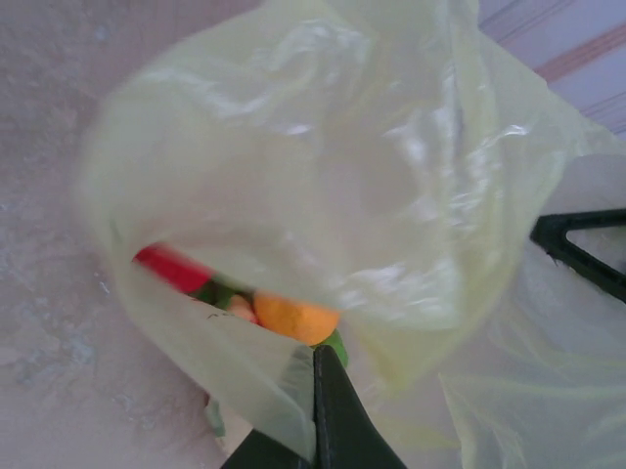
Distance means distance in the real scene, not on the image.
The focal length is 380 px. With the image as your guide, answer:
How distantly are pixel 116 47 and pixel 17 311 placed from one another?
0.227 meters

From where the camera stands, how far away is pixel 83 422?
0.788 feet

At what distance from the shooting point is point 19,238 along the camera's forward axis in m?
0.244

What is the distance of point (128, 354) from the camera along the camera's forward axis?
0.878 feet

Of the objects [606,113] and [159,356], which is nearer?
[159,356]

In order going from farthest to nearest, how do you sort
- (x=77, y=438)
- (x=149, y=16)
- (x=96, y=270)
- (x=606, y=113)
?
(x=606, y=113)
(x=149, y=16)
(x=96, y=270)
(x=77, y=438)

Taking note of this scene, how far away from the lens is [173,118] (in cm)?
32.5

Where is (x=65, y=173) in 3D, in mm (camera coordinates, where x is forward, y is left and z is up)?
(272, 176, 42)

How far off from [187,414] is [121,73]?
0.281 metres

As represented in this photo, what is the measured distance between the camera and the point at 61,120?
11.01 inches

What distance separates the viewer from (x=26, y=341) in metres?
0.233

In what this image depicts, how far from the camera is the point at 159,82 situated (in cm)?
33.2

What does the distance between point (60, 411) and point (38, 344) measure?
44 millimetres

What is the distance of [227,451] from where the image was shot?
290 mm

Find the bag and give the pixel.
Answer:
(391, 166)

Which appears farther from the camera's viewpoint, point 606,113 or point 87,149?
point 606,113

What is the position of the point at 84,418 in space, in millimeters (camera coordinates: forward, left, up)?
(241, 144, -119)

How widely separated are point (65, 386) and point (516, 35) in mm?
698
